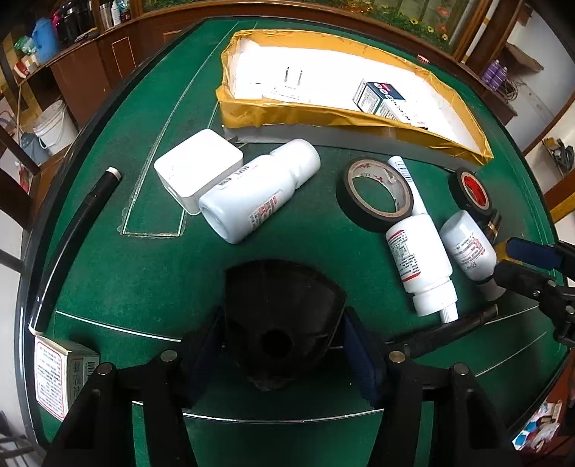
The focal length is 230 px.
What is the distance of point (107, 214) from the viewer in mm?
133

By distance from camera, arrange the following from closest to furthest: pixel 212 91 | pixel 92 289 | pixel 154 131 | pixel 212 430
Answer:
pixel 212 430 < pixel 92 289 < pixel 154 131 < pixel 212 91

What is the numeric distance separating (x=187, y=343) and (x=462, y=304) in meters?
0.192

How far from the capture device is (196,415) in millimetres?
91

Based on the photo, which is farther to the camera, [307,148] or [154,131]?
[154,131]

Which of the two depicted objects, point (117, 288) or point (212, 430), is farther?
point (117, 288)

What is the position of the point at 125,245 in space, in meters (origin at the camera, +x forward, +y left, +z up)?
(0.125, 0.107, -0.006)

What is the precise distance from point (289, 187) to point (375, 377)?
104 millimetres

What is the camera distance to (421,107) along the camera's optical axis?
241 mm

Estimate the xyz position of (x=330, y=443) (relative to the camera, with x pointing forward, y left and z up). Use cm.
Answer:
(9.3, -2.7, -12.4)

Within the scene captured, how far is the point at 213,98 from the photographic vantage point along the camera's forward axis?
0.203 metres

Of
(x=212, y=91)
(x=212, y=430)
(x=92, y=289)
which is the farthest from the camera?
(x=212, y=91)

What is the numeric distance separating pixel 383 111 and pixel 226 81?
139 millimetres

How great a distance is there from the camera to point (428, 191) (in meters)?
0.184

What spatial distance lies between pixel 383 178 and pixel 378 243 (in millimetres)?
54

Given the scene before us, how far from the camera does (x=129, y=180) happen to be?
147 mm

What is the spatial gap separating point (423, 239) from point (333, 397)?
10.7cm

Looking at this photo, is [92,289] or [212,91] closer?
[92,289]

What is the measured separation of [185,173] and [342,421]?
175 mm

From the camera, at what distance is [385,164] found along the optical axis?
6.36 inches

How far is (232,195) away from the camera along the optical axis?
11.4cm

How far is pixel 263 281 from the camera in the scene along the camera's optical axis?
3.93 inches

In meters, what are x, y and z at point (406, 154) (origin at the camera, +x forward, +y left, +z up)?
(0.185, -0.110, 0.075)
